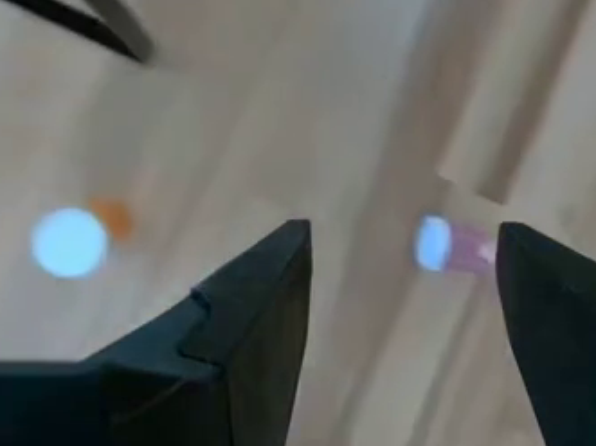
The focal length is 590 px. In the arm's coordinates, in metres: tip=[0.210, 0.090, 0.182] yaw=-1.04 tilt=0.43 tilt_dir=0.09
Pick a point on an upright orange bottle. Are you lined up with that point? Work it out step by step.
Upright orange bottle: pixel (71, 240)
Going straight down, the gripper lands at: (311, 200)
Error right in the image ≈ -0.100 m
Error up in the image ≈ -0.012 m
Image right, in the arm's axes = (cos(yaw), sin(yaw)) = (cos(-1.04), sin(-1.04)) = (0.506, -0.862)
Image up, in the arm's axes = (-sin(yaw), cos(yaw)) = (0.862, 0.506)
Move = error right × image right + error up × image up = -0.100 × (0.506, -0.862) + (-0.012) × (0.862, 0.506) = (-0.061, 0.080) m
Target = tip + move = (0.210, 0.090) + (-0.061, 0.080) = (0.149, 0.170) m
Length of the move = √((-0.061)² + 0.080²) = 0.101 m
Lined up (within 0.02 m)? 0.101 ≥ 0.02, so no
